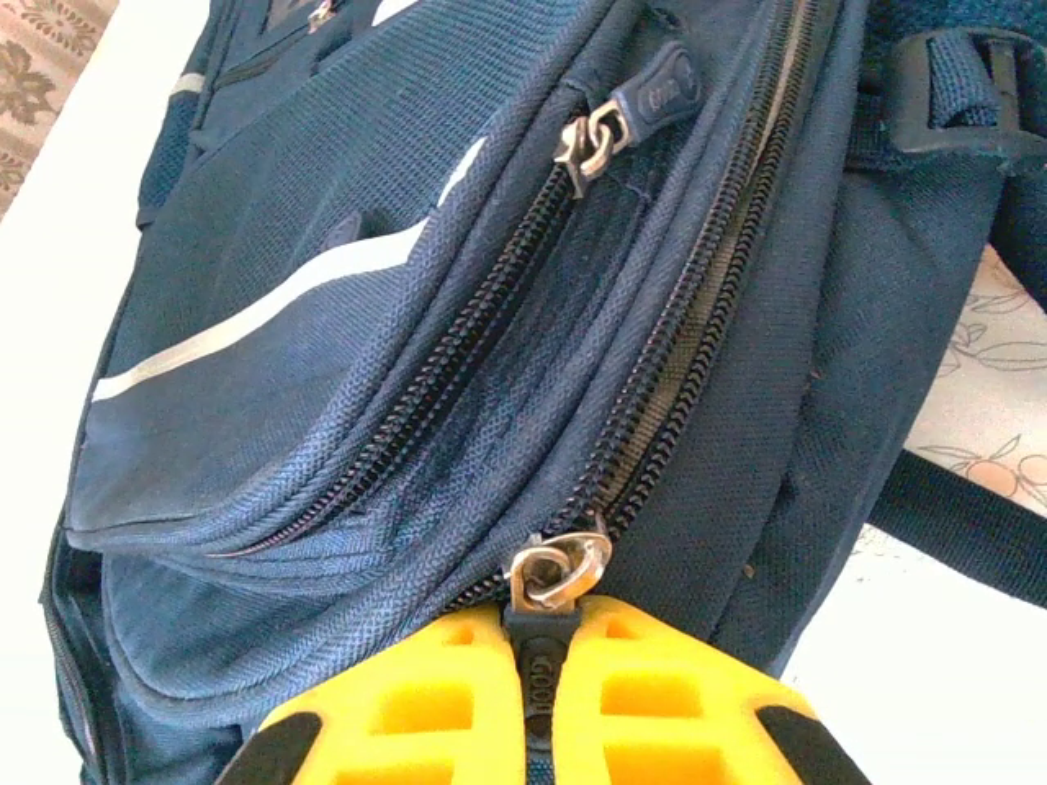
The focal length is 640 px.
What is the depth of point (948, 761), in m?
0.16
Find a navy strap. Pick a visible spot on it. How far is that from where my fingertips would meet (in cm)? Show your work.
Where the fingertips would meet: pixel (536, 635), depth ≈ 9.3 cm
Navy strap: pixel (946, 515), depth ≈ 17.3 cm
Ahead = object depth - fingertip depth = 17.3 - 9.3 = 8.0 cm
Right of the fingertips ≈ 11.3 cm
Down from the fingertips ≈ -0.2 cm
Straight-line distance = √(ahead² + right² + down²) = √(8.0² + 11.3² + (-0.2)²) = 13.8 cm
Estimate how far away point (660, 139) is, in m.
0.10
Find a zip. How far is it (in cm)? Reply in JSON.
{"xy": [666, 383], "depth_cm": 8.9}
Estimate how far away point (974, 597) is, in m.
0.17
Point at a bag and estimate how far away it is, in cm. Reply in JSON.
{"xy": [499, 273], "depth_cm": 8.7}
